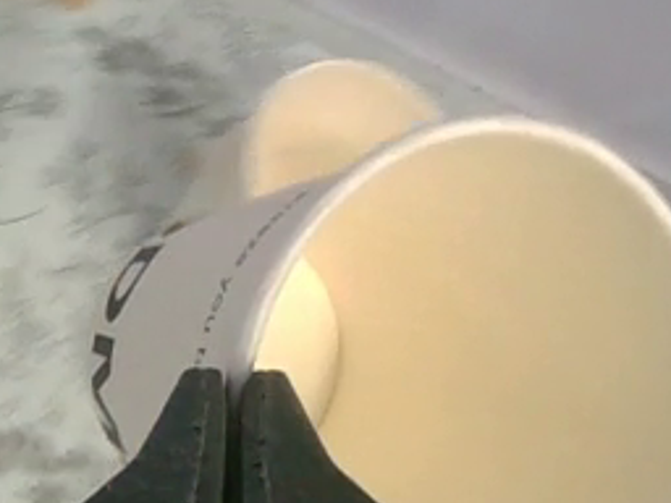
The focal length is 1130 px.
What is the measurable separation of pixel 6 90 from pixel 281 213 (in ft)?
1.31

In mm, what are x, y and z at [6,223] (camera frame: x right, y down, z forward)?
(-151, -13, 507)

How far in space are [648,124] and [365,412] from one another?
1.611 feet

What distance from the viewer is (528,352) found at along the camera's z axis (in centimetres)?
20.2

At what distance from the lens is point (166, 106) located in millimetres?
560

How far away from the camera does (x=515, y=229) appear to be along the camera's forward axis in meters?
0.19

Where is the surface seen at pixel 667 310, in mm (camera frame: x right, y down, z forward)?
(52, 9, 182)

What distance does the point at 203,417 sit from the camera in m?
0.12

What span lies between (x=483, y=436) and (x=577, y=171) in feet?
0.19

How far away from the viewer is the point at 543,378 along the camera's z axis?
20.1 centimetres

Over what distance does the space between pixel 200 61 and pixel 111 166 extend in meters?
0.08

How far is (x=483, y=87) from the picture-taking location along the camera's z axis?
0.67m

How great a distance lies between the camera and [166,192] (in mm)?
548

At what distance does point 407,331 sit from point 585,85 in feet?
1.52

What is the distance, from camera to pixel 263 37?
0.60 meters

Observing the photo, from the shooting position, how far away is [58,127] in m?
0.53

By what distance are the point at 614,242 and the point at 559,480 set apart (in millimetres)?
44

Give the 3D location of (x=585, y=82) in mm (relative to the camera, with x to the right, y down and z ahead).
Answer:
(140, -96, 646)
